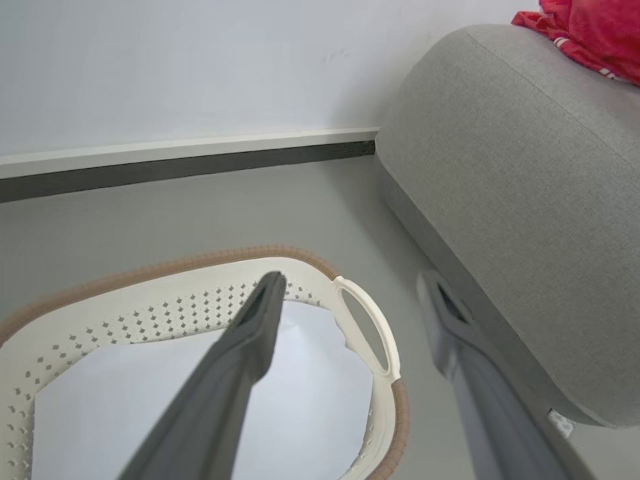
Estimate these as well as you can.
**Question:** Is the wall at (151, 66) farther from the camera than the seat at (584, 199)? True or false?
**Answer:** true

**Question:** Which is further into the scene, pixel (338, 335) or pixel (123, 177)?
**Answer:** Between pixel (338, 335) and pixel (123, 177), the one lying at greater depth is pixel (123, 177).

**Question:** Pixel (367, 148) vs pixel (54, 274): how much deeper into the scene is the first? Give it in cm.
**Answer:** How much farther pixel (367, 148) is than pixel (54, 274) from the camera: 32.2 centimetres.

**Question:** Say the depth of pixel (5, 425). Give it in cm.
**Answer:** The estimated depth of pixel (5, 425) from the camera is 22.4 centimetres.

